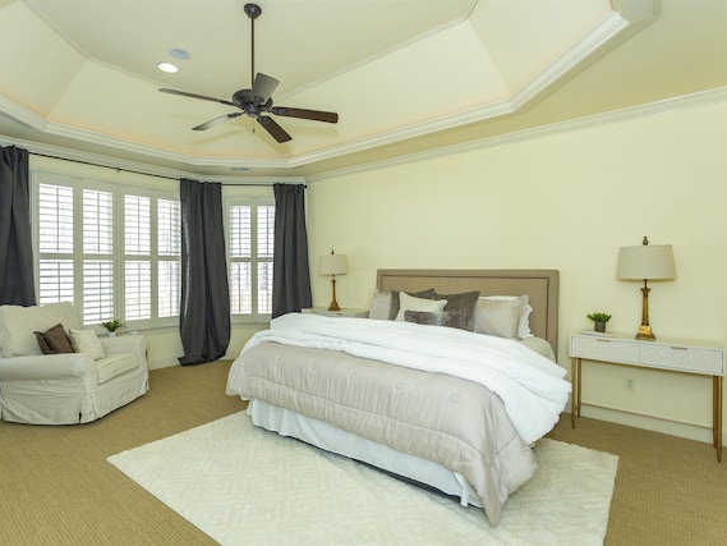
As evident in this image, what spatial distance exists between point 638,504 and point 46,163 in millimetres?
6144

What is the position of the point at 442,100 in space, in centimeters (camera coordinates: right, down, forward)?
(78, -170, 400)

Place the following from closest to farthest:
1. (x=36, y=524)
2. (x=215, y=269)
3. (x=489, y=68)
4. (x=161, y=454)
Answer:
1. (x=36, y=524)
2. (x=161, y=454)
3. (x=489, y=68)
4. (x=215, y=269)

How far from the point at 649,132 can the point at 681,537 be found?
304cm

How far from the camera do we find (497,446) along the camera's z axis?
2236 millimetres

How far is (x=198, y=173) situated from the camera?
19.1ft

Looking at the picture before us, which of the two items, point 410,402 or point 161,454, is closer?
point 410,402

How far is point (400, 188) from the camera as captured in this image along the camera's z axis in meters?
5.18

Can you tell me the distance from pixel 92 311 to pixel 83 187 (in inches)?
59.1

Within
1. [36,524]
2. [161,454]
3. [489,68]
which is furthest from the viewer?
[489,68]

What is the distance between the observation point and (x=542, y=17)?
280 centimetres

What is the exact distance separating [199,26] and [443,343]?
312 cm

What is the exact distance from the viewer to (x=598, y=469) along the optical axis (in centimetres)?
276

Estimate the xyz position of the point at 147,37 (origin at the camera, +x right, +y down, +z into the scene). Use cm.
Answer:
(-182, -198, 338)

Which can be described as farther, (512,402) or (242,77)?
(242,77)

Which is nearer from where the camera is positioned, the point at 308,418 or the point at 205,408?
the point at 308,418

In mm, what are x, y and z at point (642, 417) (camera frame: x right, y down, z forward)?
(2393, 1242, 3522)

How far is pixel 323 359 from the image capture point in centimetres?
294

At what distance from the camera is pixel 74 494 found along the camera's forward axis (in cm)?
243

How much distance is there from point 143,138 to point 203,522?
435 centimetres

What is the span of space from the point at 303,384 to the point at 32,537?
1.64 m

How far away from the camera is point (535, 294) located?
13.2 ft

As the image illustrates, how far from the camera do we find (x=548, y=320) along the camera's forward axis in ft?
12.9
